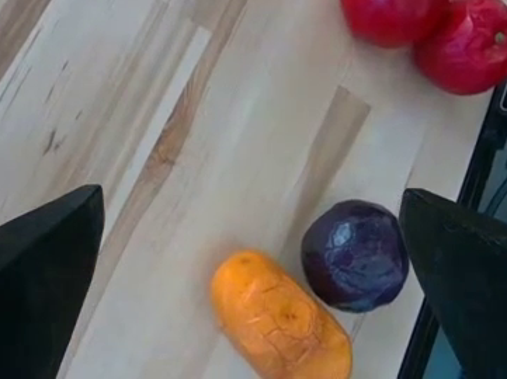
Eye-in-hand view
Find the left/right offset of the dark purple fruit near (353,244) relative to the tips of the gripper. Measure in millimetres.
right: 63
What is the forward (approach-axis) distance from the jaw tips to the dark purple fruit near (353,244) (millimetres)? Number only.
118
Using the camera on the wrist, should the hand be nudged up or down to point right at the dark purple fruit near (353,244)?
down
